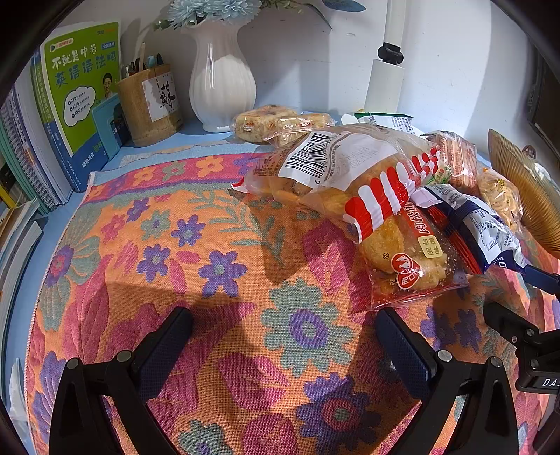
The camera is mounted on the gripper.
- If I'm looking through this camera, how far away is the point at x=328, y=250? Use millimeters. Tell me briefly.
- Relative to the camera, the point at x=328, y=250 sits at a depth of 131 mm.
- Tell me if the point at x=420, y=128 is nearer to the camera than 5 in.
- No.
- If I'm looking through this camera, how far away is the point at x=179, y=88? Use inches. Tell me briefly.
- The point at x=179, y=88 has a depth from the camera of 10.0 in.
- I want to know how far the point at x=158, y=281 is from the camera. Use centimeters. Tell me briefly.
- From the viewpoint of this photo, the point at x=158, y=281 is 11.7 cm away.
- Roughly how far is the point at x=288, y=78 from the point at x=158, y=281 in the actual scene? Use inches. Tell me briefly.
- The distance of the point at x=288, y=78 from the point at x=158, y=281 is about 13.3 in.
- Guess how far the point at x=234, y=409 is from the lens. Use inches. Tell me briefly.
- From where the picture was taken, the point at x=234, y=409 is about 3.0 in away.
